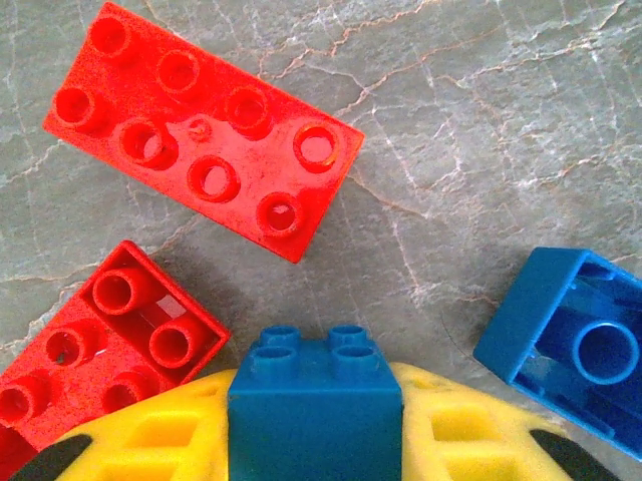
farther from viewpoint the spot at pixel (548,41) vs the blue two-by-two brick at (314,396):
the spot at pixel (548,41)
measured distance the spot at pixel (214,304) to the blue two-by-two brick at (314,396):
4.5 centimeters
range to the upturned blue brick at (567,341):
8.1 centimeters
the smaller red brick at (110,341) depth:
8.5 centimeters
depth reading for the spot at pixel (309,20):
10.2 centimeters
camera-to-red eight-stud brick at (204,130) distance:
8.2 centimeters
